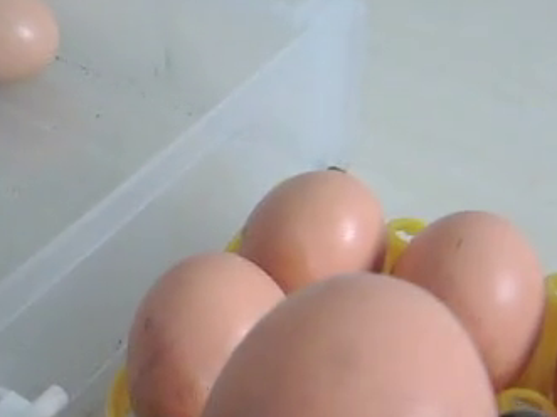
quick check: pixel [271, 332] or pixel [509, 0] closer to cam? Pixel [271, 332]
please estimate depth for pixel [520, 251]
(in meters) Around 0.206 m
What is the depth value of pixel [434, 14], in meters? Around 0.414 m
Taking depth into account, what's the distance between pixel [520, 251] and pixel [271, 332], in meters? Around 0.116 m
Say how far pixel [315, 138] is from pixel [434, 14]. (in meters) Around 0.140 m
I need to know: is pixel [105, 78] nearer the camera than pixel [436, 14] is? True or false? True
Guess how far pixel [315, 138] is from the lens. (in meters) Around 0.311 m
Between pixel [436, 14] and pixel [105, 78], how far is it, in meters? Around 0.166 m
